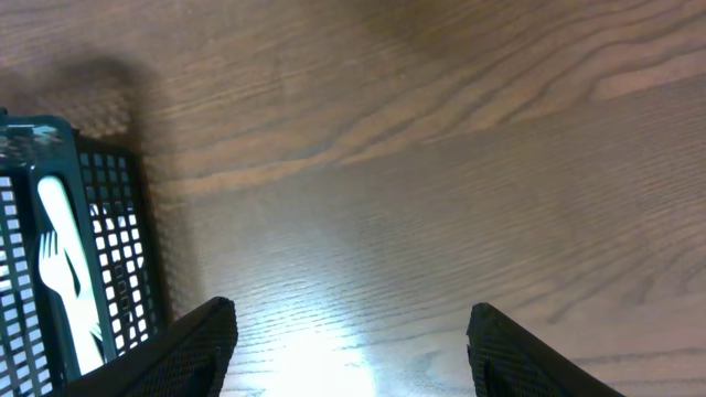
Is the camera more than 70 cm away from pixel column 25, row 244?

no

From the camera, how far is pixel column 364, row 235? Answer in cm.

31.4 cm

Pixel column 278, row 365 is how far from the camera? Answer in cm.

32.5 cm

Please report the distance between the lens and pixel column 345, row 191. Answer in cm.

31.3 cm

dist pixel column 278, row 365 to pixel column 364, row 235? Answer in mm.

144 mm

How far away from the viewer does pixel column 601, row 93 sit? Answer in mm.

297 mm

